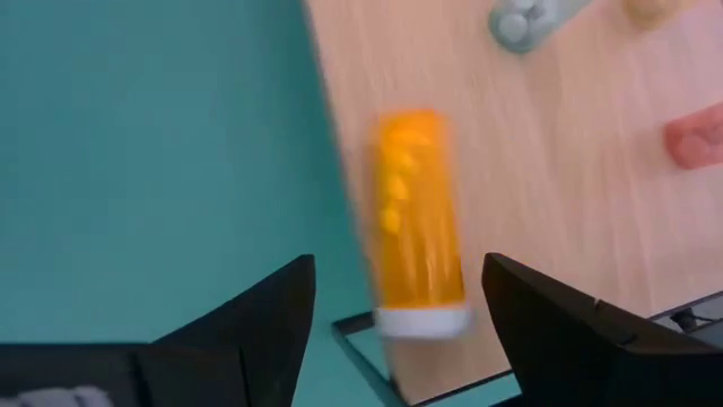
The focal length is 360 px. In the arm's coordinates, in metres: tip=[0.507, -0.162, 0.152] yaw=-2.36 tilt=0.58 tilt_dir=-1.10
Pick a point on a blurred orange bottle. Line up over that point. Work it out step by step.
Blurred orange bottle: pixel (418, 221)
Spot straight below the gripper: (398, 266)
Offset right in the picture ≈ 0.005 m
Offset up in the picture ≈ 0.013 m
Picture right, in the arm's axes = (cos(yaw), sin(yaw)) = (cos(-2.36), sin(-2.36)) = (-0.710, -0.704)
Picture up, in the arm's axes = (-sin(yaw), cos(yaw)) = (0.704, -0.710)
Move = offset right × picture right + offset up × picture up = 0.005 × (-0.710, -0.704) + 0.013 × (0.704, -0.710) = (0.006, -0.013) m
Target = tip + move = (0.507, -0.162) + (0.006, -0.013) = (0.513, -0.175) m
Distance to move = √(0.006² + (-0.013)²) = 0.014 m
Lined up before moving (within 0.02 m)? 0.014 < 0.02, so yes
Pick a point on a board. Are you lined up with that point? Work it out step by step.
Board: pixel (565, 204)
Spot straight below the gripper: (398, 266)
Offset right in the picture ≈ 0.069 m
Offset up in the picture ≈ 0.024 m
Picture right, in the arm's axes = (cos(yaw), sin(yaw)) = (cos(-2.36), sin(-2.36)) = (-0.710, -0.704)
Picture up, in the arm's axes = (-sin(yaw), cos(yaw)) = (0.704, -0.710)
Move = offset right × picture right + offset up × picture up = 0.069 × (-0.710, -0.704) + 0.024 × (0.704, -0.710) = (-0.032, -0.066) m
Target = tip + move = (0.507, -0.162) + (-0.032, -0.066) = (0.475, -0.228) m
Distance to move = √((-0.032)² + (-0.066)²) = 0.073 m
Lined up (within 0.02 m)? 0.073 ≥ 0.02, so no
